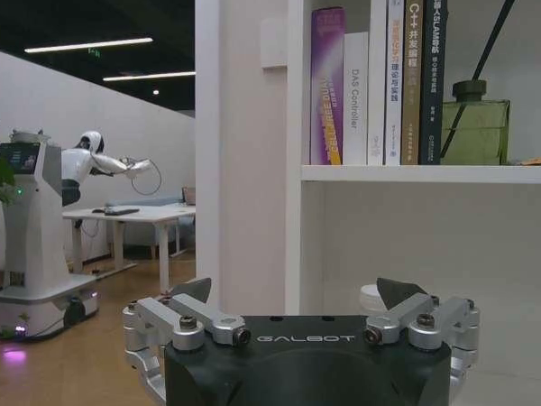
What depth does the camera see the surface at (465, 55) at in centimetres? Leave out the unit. 57.0
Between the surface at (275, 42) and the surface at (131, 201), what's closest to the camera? surface at (275, 42)
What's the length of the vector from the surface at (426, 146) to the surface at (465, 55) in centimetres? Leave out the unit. 26.2
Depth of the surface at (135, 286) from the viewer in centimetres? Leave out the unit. 324.2
